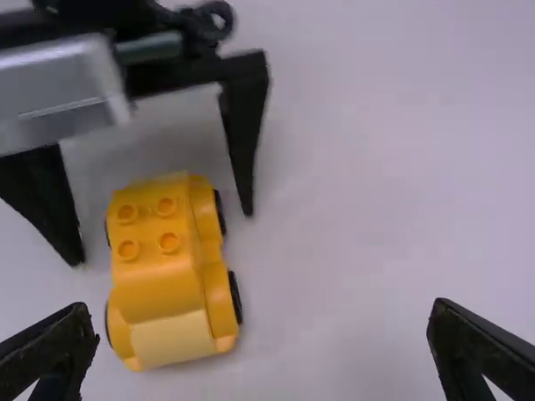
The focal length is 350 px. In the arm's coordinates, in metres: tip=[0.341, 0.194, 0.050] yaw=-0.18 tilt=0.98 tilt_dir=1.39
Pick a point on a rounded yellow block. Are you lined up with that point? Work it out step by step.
Rounded yellow block: pixel (172, 310)
Spot straight below the gripper: (260, 353)
Offset right in the image ≈ -0.037 m
Offset up in the image ≈ 0.013 m
Image right, in the arm's axes = (cos(yaw), sin(yaw)) = (cos(-0.18), sin(-0.18)) = (0.984, -0.179)
Image up, in the arm's axes = (-sin(yaw), cos(yaw)) = (0.179, 0.984)
Move = offset right × image right + offset up × image up = -0.037 × (0.984, -0.179) + 0.013 × (0.179, 0.984) = (-0.034, 0.019) m
New position = tip + move = (0.341, 0.194) + (-0.034, 0.019) = (0.307, 0.213) m
Distance to move = √((-0.034)² + 0.019²) = 0.039 m
Lined up (within 0.02 m)? 0.039 ≥ 0.02, so no
